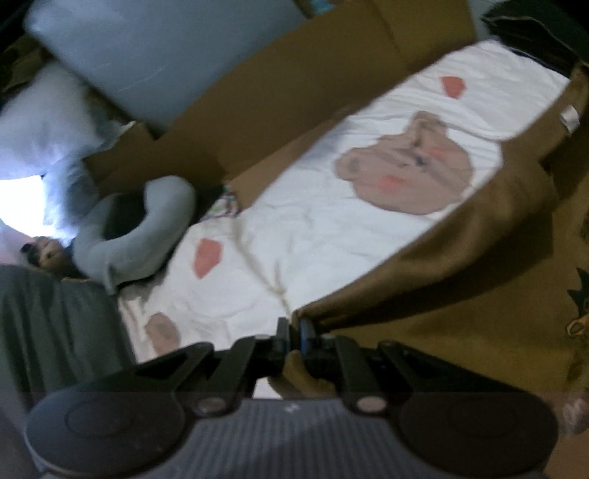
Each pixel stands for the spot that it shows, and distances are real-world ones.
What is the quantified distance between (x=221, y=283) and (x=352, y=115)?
1.329 feet

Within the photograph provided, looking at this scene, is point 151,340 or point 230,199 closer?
point 151,340

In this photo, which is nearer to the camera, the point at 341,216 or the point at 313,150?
the point at 341,216

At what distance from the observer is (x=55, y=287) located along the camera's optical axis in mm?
400

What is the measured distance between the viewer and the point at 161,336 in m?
0.443

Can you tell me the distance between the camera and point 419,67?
17.13 inches

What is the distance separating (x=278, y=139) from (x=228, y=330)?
1.448 ft

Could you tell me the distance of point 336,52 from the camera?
1.389ft

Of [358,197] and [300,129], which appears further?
[300,129]

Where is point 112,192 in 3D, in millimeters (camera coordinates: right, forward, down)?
(-437, 554, -173)

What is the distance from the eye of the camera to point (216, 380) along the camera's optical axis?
0.071 m

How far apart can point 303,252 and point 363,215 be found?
0.330 ft

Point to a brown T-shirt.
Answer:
[460, 287]

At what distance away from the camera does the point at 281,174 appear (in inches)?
22.15

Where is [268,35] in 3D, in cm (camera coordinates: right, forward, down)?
(-4.6, 41.7, -46.5)

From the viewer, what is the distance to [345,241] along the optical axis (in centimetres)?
36.8

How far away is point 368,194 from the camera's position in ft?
1.234

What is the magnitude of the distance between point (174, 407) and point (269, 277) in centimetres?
35.1
